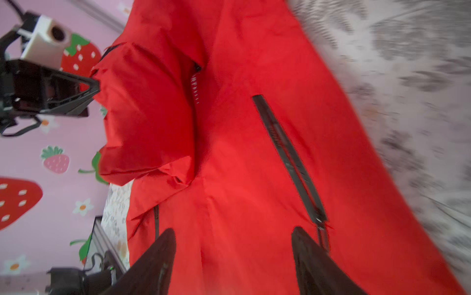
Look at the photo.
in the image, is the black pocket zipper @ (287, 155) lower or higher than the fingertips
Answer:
The black pocket zipper @ (287, 155) is higher in the image.
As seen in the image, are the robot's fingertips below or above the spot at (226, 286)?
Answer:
In the image, the robot's fingertips are above the spot at (226, 286).
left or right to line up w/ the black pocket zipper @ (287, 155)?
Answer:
My answer: right.
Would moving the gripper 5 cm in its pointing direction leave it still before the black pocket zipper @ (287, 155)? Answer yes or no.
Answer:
yes
